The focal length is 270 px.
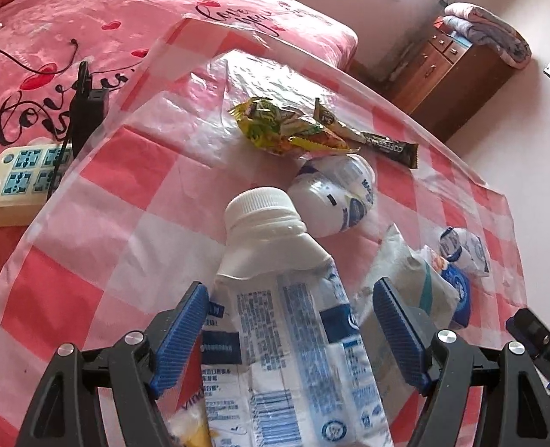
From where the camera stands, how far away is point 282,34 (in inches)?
24.52

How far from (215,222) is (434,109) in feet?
5.196

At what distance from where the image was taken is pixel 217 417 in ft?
0.317

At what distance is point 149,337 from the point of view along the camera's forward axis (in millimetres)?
77

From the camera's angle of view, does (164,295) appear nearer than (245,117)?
Yes

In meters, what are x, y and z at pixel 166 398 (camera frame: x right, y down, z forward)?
(-0.057, 0.090, 0.105)

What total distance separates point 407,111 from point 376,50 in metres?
1.072

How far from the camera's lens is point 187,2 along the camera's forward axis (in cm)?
58.8

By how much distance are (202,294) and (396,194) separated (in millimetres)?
222

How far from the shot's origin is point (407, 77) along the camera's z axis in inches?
63.94

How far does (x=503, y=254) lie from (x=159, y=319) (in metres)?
0.465

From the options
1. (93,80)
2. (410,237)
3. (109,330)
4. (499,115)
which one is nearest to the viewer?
(109,330)

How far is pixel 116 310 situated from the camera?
0.384 ft

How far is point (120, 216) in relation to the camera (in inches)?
5.54

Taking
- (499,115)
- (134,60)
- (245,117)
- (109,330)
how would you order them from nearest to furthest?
(109,330)
(245,117)
(134,60)
(499,115)

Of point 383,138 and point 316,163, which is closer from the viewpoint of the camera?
point 316,163

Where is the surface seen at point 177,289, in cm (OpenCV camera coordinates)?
(-5.4, 3.6, 13.7)

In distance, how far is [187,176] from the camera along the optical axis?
0.172 m

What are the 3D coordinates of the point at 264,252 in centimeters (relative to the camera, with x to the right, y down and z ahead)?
(-0.5, 1.4, 12.5)

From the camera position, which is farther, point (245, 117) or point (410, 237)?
point (410, 237)

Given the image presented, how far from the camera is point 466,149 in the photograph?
1122 millimetres

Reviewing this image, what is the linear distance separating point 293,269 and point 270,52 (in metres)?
0.301

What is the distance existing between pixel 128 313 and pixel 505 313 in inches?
16.52
